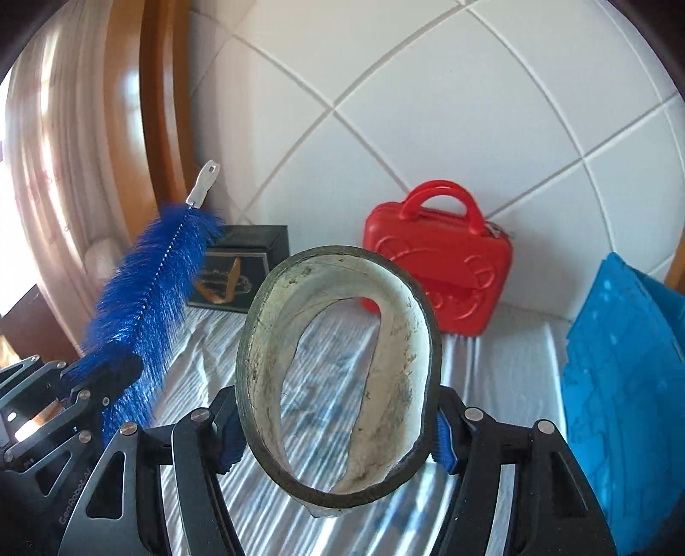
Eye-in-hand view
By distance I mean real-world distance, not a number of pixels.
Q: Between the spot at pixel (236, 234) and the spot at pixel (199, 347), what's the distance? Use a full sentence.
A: The spot at pixel (236, 234) and the spot at pixel (199, 347) are 10.2 inches apart.
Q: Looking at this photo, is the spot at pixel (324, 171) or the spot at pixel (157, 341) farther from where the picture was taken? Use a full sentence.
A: Measured from the camera, the farther of the spot at pixel (324, 171) and the spot at pixel (157, 341) is the spot at pixel (324, 171).
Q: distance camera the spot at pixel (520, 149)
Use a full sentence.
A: From the viewpoint of this photo, the spot at pixel (520, 149) is 15.6 inches away.
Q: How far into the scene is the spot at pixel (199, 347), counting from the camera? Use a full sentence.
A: The spot at pixel (199, 347) is at a depth of 20.0 inches.
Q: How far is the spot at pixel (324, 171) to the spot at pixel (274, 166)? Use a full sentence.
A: The Euclidean distance from the spot at pixel (324, 171) to the spot at pixel (274, 166) measures 5.7 inches.
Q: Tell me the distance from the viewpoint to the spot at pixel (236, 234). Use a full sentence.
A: Looking through the camera, the spot at pixel (236, 234) is about 20.9 inches away.
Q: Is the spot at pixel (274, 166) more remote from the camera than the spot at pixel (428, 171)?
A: yes
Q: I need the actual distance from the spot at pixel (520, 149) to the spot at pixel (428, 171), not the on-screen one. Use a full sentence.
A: The spot at pixel (520, 149) and the spot at pixel (428, 171) are 8.8 inches apart.
